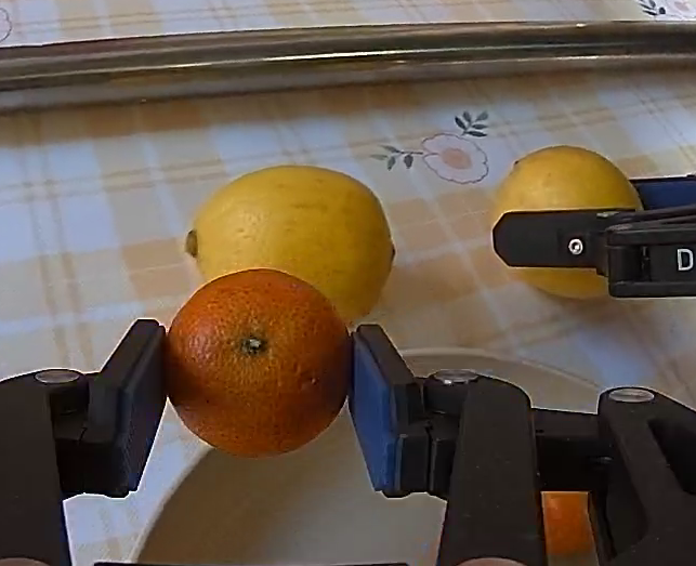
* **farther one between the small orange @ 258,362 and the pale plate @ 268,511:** The pale plate.
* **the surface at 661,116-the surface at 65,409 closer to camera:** The surface at 65,409.
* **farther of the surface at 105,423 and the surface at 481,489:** The surface at 105,423.
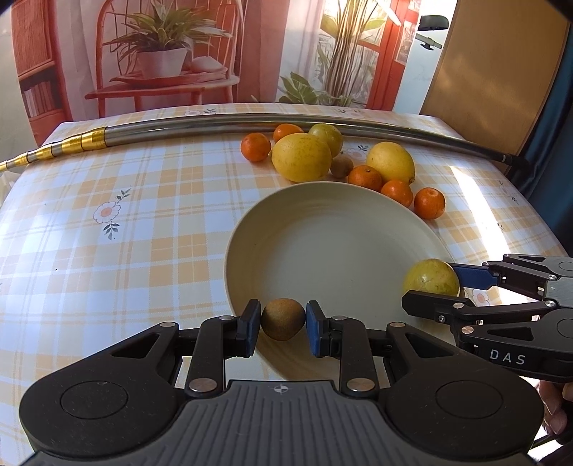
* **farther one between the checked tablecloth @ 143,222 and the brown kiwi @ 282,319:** The checked tablecloth.
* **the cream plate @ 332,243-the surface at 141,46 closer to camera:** The cream plate @ 332,243.
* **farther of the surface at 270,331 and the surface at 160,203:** The surface at 160,203.
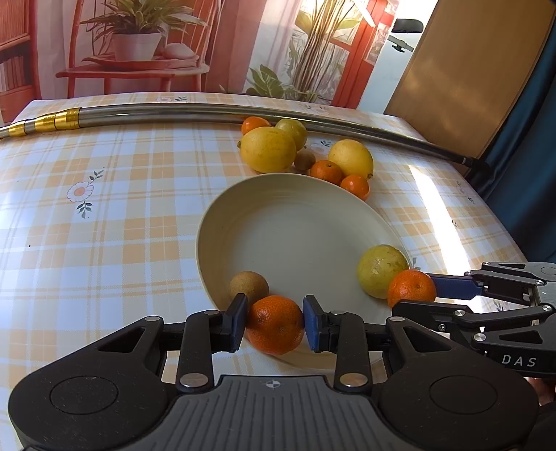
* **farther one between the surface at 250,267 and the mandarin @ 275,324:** The surface at 250,267.
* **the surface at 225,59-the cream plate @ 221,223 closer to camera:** The cream plate @ 221,223.
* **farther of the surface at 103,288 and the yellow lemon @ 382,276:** The yellow lemon @ 382,276.
